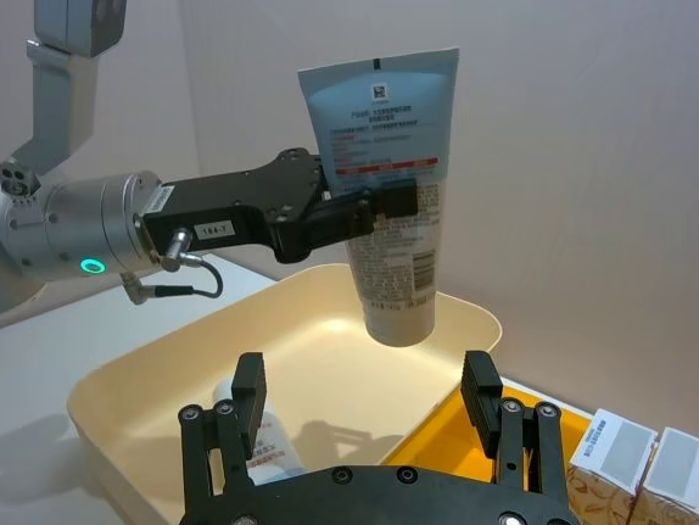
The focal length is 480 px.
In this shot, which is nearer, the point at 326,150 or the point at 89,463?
the point at 326,150

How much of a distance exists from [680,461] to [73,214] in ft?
1.207

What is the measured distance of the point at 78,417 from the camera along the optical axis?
38.6cm

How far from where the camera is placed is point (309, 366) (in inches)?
21.13

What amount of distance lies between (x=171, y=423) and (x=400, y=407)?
8.79 inches

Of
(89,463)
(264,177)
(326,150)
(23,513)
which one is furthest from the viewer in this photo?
(89,463)

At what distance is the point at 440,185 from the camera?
0.256 m

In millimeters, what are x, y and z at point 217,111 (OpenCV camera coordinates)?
(-201, -229, 723)

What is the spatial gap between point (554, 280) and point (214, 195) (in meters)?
0.333

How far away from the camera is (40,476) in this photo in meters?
0.403

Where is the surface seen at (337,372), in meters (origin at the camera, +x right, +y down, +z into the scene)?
(-0.013, 0.121, 0.527)

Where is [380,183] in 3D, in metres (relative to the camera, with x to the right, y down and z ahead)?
(0.016, -0.041, 0.252)

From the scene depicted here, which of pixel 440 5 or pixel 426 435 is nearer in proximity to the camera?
pixel 426 435

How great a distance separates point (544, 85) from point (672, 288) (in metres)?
0.196

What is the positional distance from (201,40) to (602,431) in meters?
0.691

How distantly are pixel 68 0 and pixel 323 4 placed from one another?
0.386m

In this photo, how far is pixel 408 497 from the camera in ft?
0.371

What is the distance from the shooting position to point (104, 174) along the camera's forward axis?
0.687 meters

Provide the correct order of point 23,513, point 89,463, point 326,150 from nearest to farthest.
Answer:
point 326,150, point 23,513, point 89,463

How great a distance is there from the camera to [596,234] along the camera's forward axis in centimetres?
41.7

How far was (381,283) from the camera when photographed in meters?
0.291

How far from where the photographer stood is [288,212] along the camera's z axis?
0.236 m

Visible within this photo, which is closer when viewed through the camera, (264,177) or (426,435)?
(264,177)
